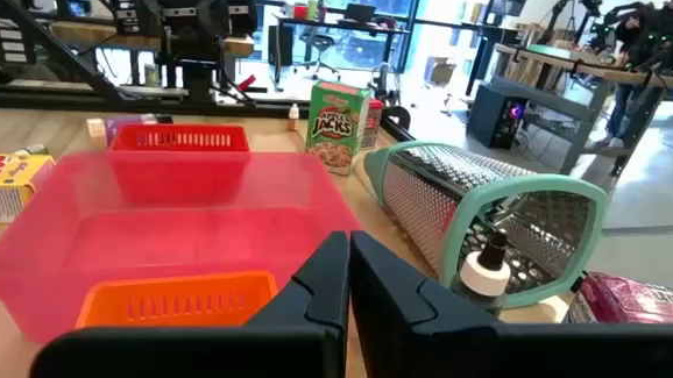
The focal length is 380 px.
From the lens, the point at (x=264, y=111) is about 0.73 m away.
The camera sees the point at (x=229, y=250) at a depth of 0.36 m.
The camera sees the point at (x=16, y=97) at a depth of 0.60 m.
